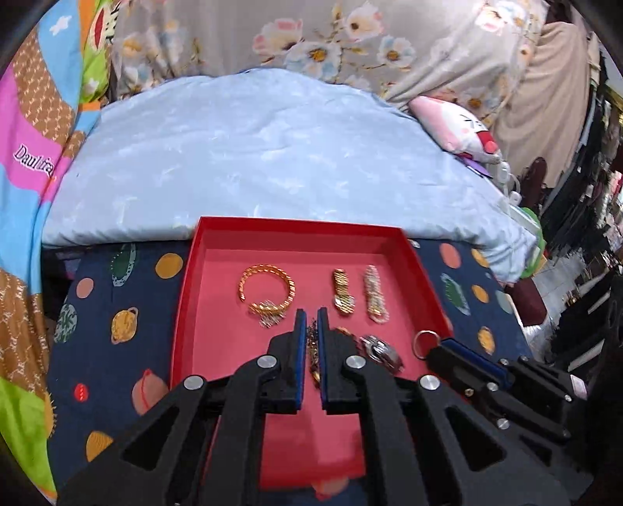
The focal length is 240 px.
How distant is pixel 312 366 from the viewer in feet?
0.654

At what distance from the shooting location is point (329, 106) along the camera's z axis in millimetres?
679

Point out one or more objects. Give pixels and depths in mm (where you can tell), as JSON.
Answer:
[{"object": "silver watch", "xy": [380, 348], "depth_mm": 209}, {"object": "red tray", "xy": [300, 229], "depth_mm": 264}, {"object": "gold watch", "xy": [342, 294], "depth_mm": 256}, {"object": "gold bangle", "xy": [266, 288]}]

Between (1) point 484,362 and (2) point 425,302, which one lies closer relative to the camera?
(1) point 484,362

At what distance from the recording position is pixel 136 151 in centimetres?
30.5

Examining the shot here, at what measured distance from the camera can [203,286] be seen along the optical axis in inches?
9.15

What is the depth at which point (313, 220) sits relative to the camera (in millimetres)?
285

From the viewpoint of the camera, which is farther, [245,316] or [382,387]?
[245,316]

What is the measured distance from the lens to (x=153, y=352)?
0.573 ft

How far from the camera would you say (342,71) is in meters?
0.773

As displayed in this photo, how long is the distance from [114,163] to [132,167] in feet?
0.159

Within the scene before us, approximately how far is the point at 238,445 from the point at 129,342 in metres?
0.211

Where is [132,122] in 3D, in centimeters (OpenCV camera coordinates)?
(-42.7, -31.2, 38.6)

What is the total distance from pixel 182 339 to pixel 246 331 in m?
0.066

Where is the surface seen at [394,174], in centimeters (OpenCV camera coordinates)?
(16.6, -15.8, 44.0)

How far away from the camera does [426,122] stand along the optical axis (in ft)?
2.620

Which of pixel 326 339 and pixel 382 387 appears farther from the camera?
pixel 326 339

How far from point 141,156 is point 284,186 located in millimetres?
253
